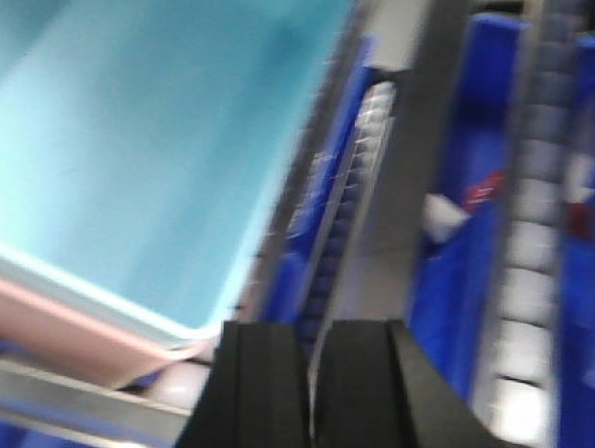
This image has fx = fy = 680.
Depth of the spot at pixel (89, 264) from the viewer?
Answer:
40.7 cm
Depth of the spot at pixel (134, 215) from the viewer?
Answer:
42.9 cm
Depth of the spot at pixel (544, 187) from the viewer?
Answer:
47.9 cm
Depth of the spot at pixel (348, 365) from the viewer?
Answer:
10.3 cm
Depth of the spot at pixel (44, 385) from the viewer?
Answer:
39.0 cm
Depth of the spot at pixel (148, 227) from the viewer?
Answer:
42.9 cm
